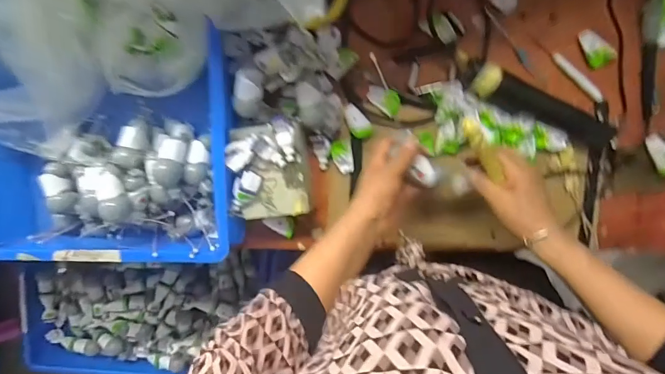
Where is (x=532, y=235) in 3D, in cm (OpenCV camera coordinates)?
(20.1, 4.9, 37.3)

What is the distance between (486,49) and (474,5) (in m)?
0.058

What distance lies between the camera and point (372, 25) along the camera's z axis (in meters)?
0.546

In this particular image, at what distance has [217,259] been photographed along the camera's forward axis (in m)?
0.505

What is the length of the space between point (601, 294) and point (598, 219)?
21.0 centimetres

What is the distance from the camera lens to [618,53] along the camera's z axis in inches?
18.61

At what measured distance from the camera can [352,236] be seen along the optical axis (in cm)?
38.6

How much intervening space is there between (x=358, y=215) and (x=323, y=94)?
19.9 centimetres

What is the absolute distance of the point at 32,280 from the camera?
0.915m

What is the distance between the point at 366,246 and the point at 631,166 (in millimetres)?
383

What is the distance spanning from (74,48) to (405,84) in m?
0.417

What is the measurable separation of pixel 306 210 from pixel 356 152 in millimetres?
108

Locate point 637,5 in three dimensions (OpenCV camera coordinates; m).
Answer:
(0.383, -0.228, 0.464)

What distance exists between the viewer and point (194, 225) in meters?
0.552

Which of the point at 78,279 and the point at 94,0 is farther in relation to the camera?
the point at 78,279

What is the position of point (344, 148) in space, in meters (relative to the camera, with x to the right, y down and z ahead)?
(0.017, -0.054, 0.534)

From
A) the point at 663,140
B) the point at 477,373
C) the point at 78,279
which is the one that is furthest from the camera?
the point at 78,279

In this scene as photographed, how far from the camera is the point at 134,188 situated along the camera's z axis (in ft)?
1.720

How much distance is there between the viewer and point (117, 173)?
1.683 feet

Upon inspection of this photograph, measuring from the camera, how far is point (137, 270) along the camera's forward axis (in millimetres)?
921

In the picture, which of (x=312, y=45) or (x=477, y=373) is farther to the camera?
(x=312, y=45)

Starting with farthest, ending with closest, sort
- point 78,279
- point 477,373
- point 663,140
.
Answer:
point 78,279 > point 663,140 > point 477,373
